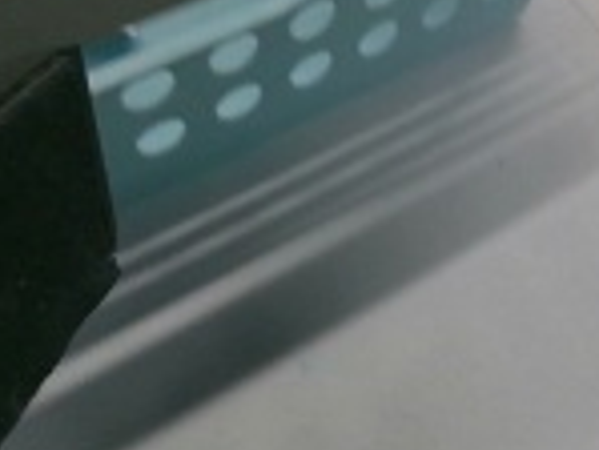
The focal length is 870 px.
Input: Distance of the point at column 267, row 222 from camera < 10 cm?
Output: no
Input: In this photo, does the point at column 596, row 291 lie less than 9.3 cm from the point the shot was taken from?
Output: no
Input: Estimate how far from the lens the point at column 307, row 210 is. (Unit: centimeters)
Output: 17.4 cm
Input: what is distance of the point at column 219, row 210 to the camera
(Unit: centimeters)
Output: 17.5 cm
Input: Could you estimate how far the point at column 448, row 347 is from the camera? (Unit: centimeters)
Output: 16.1 cm
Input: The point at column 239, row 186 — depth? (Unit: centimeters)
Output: 17.7 cm
